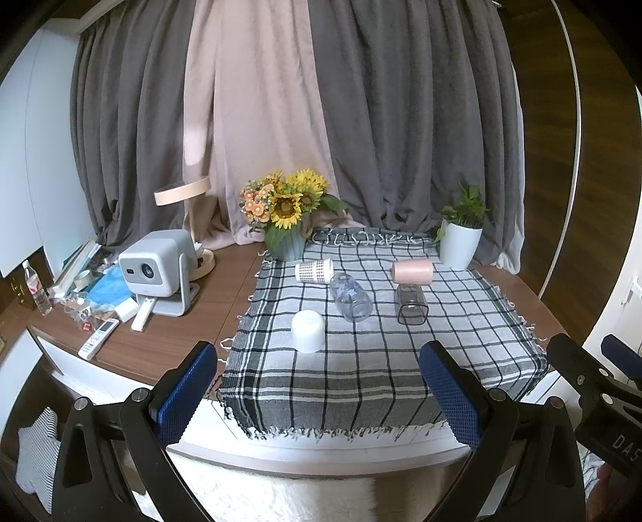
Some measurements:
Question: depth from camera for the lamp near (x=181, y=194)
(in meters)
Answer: 0.545

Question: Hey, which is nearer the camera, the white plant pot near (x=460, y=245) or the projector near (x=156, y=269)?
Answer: projector

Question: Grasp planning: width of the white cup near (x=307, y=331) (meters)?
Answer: 0.060

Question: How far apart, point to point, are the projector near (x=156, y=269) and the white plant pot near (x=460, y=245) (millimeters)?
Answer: 816

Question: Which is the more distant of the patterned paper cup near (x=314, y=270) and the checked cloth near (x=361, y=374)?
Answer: patterned paper cup

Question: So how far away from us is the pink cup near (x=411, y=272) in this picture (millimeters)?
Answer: 616

